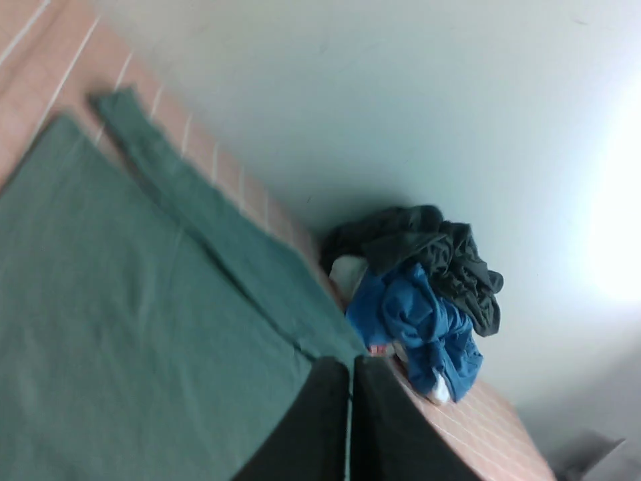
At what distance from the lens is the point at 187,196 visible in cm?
63.2

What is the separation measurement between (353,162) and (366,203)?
0.236 ft

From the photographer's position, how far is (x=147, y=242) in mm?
529

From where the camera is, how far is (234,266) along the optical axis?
24.75 inches

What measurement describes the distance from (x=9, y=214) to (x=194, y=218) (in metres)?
0.224

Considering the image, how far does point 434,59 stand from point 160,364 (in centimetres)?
52.9

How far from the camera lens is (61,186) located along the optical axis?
470mm

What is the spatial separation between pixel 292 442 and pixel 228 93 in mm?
736

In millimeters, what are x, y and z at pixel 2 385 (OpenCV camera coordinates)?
(-174, 80, 337)

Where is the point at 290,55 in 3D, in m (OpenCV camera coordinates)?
(-0.038, -0.231, 0.757)

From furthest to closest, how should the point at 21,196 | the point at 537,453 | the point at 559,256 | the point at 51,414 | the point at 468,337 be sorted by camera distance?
the point at 537,453 → the point at 559,256 → the point at 468,337 → the point at 21,196 → the point at 51,414

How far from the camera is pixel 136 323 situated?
1.506ft

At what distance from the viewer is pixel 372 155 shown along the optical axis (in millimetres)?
848

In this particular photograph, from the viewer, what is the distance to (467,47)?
2.530 feet

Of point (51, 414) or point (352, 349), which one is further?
point (352, 349)

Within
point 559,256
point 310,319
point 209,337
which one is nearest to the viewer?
point 209,337

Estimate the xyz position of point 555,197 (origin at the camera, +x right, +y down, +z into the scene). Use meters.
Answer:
(0.368, -0.068, 0.936)

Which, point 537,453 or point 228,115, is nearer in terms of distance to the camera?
point 228,115

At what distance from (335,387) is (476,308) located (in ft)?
2.594

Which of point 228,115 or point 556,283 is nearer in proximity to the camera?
point 228,115

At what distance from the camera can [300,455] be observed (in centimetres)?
7.9

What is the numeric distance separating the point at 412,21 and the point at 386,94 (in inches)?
3.79

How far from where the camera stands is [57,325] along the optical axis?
39.3 cm
